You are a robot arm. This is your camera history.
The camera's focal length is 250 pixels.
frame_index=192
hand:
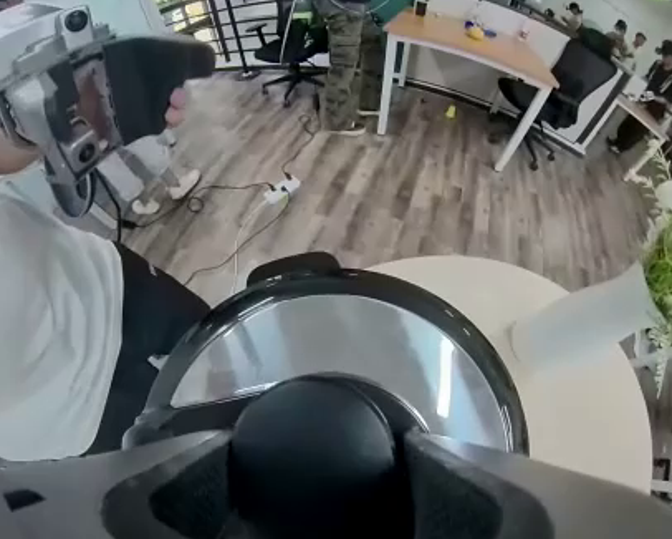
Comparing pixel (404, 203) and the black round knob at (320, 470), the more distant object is pixel (404, 203).
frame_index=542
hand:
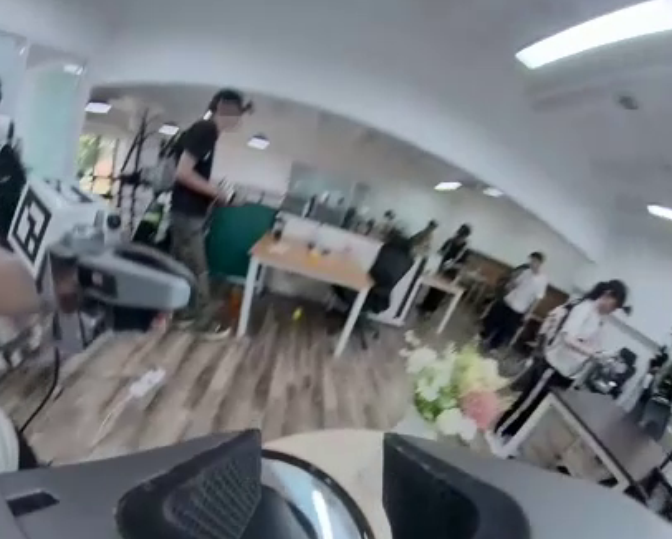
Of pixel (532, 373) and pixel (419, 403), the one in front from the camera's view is pixel (419, 403).
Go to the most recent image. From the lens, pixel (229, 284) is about 2.92 metres away.
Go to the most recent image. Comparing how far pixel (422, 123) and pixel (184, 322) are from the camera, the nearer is pixel (184, 322).
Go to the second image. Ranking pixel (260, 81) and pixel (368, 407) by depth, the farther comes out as pixel (260, 81).
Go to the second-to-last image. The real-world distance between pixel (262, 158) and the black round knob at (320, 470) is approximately 1.90 metres.
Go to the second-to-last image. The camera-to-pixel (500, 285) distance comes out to 0.41 metres.
